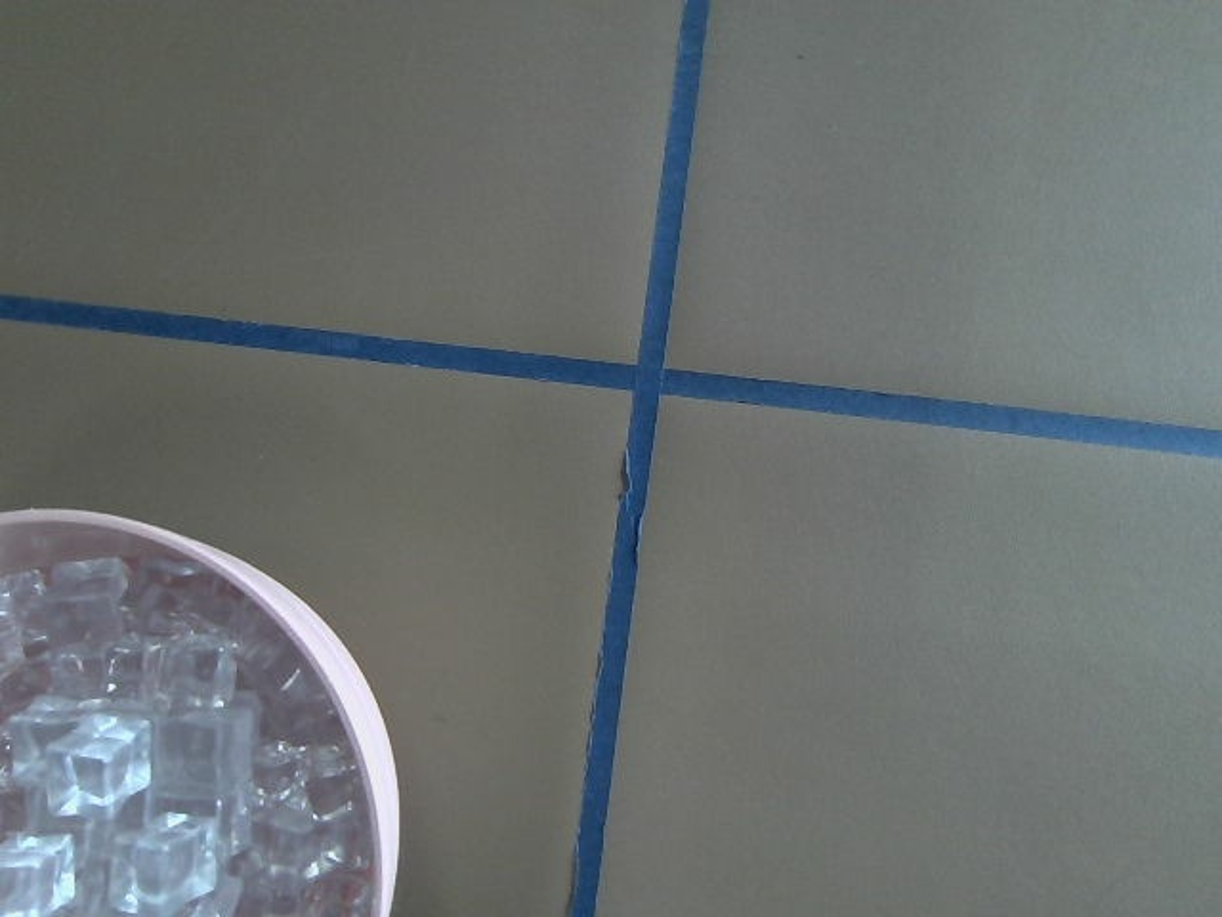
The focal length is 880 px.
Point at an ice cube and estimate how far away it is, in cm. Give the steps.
Position in the image: (163, 868)
Edges: (111, 865), (214, 865)
Span in pixels = 214 - 111 = 103 px
Real span: about 3.3 cm
Distance = focal length * real span / span in pixels = 880 * 3.3 / 103 = 28.2 cm
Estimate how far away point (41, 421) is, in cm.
35.8
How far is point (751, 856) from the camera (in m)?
0.333
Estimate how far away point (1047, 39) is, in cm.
34.1
